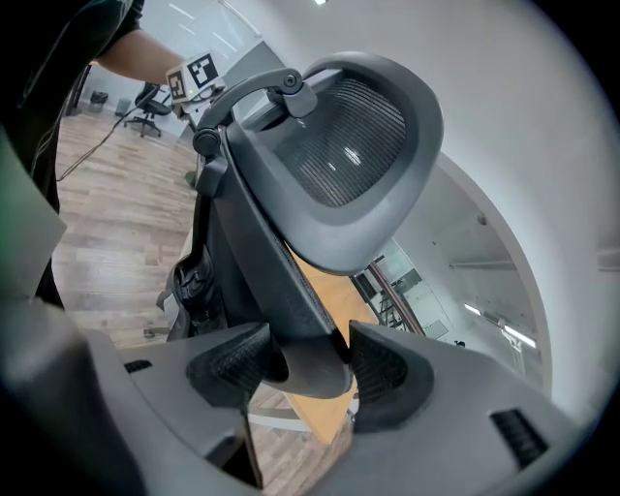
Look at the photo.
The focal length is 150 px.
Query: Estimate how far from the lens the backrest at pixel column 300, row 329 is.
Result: 0.09 meters.
